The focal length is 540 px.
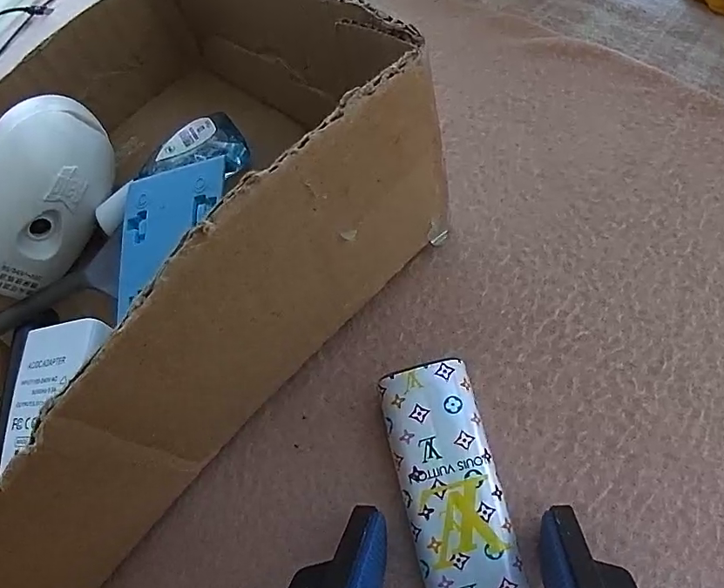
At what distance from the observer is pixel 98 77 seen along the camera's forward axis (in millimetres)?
202

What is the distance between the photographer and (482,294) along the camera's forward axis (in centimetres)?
14.6

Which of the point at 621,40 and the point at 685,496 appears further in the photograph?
the point at 621,40

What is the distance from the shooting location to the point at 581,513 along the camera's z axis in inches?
4.41

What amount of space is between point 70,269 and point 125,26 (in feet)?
0.346

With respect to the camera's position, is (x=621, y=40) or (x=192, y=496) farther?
(x=621, y=40)

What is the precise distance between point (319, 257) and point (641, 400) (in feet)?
0.285

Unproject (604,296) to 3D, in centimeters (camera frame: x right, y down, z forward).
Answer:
(6.6, -0.1, 13.8)

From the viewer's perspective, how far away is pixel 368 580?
0.092 metres

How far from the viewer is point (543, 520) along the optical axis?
0.106 meters

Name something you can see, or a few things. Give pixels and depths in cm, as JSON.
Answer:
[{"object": "cardboard box", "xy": [249, 300], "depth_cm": 10.8}]

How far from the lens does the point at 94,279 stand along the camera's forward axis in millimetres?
158

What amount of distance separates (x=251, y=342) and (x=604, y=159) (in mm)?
125

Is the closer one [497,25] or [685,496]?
[685,496]

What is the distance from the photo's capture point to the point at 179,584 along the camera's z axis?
12.5cm

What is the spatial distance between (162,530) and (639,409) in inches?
5.24

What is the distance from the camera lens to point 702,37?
0.192m

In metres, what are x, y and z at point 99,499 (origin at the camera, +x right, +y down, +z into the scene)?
(-0.060, 0.042, 0.104)
